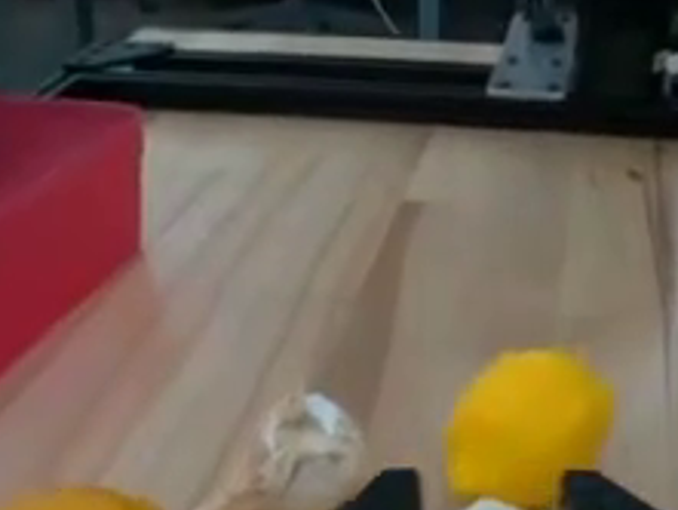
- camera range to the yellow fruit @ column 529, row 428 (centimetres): 31.6
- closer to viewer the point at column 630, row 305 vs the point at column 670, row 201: point at column 630, row 305
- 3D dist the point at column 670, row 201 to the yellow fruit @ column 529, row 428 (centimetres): 27.1
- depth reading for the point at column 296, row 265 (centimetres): 49.8
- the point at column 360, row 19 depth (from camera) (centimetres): 320.2
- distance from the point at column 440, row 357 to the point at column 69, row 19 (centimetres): 315.2
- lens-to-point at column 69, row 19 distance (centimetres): 333.5
